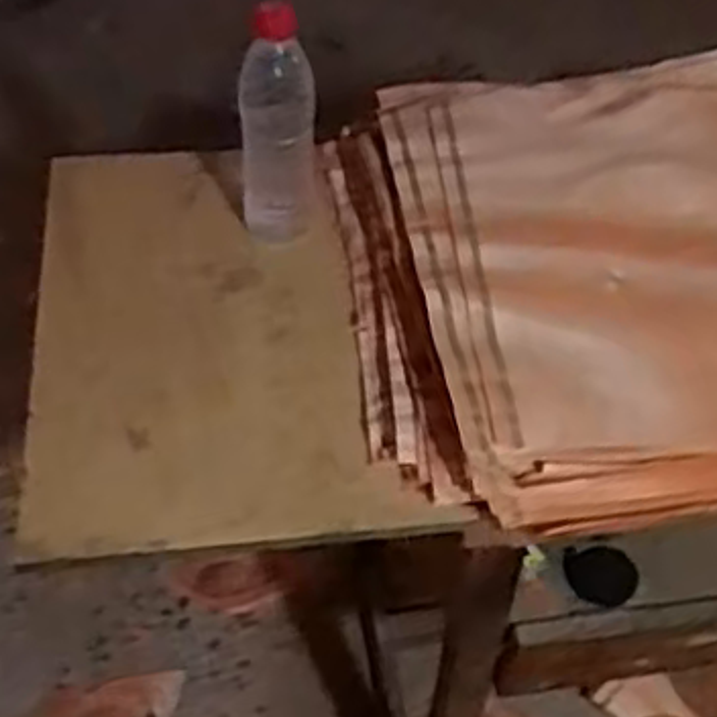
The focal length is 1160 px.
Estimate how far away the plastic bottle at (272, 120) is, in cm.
101.0
